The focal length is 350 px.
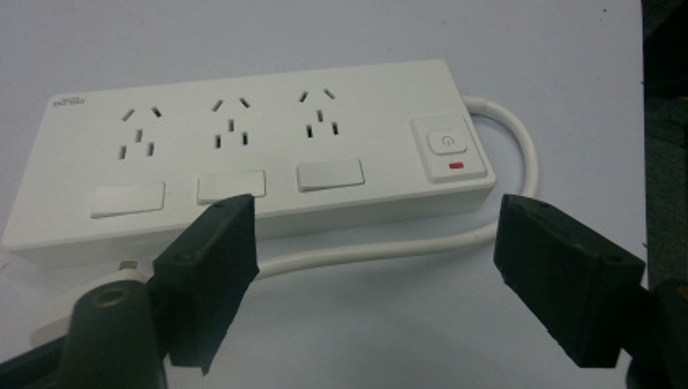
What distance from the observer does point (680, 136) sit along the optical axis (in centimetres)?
103.1

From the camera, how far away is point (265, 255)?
168 mm

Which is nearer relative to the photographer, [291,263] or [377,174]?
[291,263]

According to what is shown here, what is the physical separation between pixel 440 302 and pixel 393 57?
0.163 m

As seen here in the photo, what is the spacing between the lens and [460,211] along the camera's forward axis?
0.180 metres

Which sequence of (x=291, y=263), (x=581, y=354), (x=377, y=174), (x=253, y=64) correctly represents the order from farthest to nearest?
(x=253, y=64), (x=377, y=174), (x=291, y=263), (x=581, y=354)

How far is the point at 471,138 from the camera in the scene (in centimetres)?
17.2

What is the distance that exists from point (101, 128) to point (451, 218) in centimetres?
18.0

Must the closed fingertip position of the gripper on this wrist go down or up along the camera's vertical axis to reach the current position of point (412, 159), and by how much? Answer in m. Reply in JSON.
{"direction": "up", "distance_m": 0.023}

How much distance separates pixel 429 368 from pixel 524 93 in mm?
179

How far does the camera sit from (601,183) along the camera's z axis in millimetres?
194

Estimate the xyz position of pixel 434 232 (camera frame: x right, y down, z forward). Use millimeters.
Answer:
(45, 19, 177)

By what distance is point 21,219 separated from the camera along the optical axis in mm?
148

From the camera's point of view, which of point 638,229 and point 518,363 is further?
point 638,229

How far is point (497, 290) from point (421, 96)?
0.105 m

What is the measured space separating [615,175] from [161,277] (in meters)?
0.229

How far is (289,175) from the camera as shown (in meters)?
0.161

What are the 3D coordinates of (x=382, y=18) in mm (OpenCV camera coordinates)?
(29, -129, 259)

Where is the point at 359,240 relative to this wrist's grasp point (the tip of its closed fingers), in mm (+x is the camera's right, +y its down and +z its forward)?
(-1, 16, 61)

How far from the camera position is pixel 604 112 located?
220 mm

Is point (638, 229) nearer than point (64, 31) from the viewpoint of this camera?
Yes

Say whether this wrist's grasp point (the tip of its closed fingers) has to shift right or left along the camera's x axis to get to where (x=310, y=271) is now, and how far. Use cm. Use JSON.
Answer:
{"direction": "left", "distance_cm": 2.4}

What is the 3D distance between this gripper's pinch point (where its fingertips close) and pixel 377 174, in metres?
0.053

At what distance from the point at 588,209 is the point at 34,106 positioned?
0.321m

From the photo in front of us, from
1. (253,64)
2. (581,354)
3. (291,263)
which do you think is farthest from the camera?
(253,64)

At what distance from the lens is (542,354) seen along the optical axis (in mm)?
150

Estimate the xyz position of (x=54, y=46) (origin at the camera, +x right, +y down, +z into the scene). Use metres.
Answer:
(-0.194, -0.100, 0.235)
